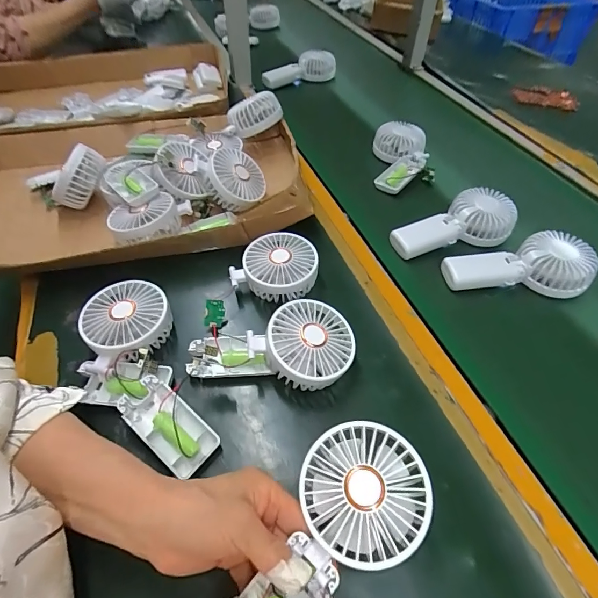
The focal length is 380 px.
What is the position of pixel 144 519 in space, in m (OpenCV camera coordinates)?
(-0.098, 0.139, 0.249)

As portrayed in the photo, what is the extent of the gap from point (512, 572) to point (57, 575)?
31.4cm

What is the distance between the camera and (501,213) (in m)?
0.51

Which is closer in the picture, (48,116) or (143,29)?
(48,116)

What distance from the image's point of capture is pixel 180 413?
1.164 ft

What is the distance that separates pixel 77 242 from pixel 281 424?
0.39 m

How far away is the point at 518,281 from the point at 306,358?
29.7 centimetres

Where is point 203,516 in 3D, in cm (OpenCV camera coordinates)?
(-6.0, 13.5, 24.5)

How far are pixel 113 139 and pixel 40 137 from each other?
0.12 m

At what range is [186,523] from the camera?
0.805 ft

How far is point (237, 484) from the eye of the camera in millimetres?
269

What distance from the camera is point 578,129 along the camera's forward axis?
83.8cm

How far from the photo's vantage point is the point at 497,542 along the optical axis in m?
0.30

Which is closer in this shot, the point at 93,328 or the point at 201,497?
the point at 201,497

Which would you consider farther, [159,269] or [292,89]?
[292,89]

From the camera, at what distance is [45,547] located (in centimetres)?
23.8

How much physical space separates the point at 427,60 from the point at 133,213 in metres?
0.91

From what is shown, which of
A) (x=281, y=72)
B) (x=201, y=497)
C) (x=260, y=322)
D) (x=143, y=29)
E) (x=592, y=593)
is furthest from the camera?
(x=143, y=29)

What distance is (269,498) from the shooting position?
0.27m

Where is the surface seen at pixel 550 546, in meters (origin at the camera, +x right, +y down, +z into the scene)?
(0.197, 0.193, 0.306)

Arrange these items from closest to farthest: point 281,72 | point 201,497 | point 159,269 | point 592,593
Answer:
point 201,497 → point 592,593 → point 159,269 → point 281,72

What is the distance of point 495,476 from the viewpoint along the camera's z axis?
33.4cm

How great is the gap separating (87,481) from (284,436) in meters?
0.17
